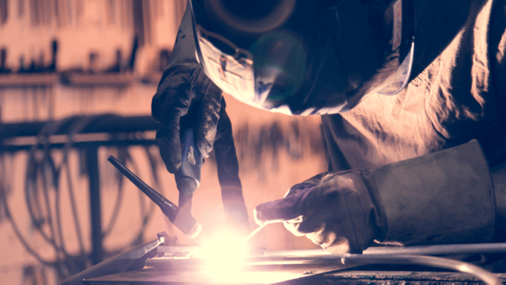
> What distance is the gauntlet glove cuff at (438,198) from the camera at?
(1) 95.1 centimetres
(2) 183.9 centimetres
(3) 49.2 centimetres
3
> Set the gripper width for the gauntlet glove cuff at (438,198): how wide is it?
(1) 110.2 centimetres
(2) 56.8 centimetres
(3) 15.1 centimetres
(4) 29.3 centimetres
3
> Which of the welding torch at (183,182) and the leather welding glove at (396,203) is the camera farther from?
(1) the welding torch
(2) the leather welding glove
1
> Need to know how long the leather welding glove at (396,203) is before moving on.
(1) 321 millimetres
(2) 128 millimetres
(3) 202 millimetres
1
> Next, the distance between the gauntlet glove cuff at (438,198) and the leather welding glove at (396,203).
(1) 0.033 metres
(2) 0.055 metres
2
